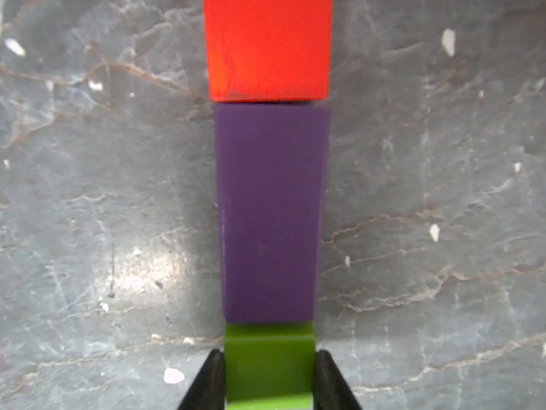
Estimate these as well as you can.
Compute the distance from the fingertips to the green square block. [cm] about 1.1 cm
